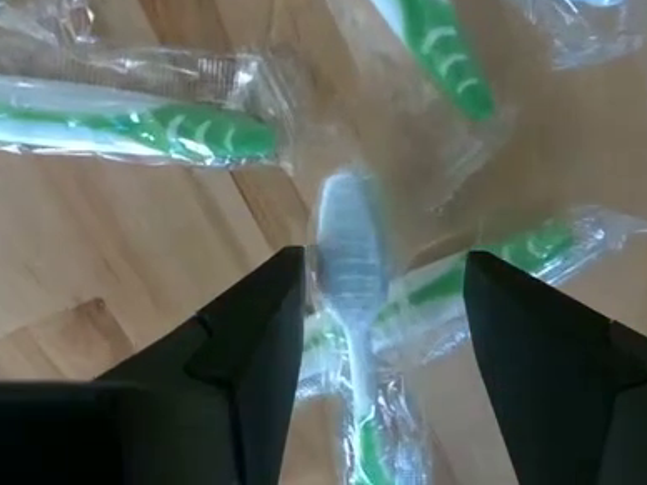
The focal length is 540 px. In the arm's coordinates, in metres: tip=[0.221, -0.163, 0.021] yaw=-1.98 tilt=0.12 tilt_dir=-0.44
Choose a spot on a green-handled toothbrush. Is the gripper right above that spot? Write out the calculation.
Green-handled toothbrush: pixel (361, 322)
Where the gripper would land: (384, 268)
Error right in the picture ≈ -0.005 m
Error up in the picture ≈ -0.013 m
Picture right, in the arm's axes = (cos(yaw), sin(yaw)) = (cos(-1.98), sin(-1.98)) = (-0.398, -0.917)
Picture up, in the arm's axes = (-sin(yaw), cos(yaw)) = (0.917, -0.398)
Move = error right · picture right + error up · picture up = -0.005 · (-0.398, -0.917) + (-0.013) · (0.917, -0.398) = (-0.010, 0.010) m
Target = tip + move = (0.221, -0.163) + (-0.010, 0.010) = (0.211, -0.153) m
Distance to move = √((-0.010)² + 0.010²) = 0.014 m
Lined up (within 0.02 m)? 0.014 < 0.02, so yes
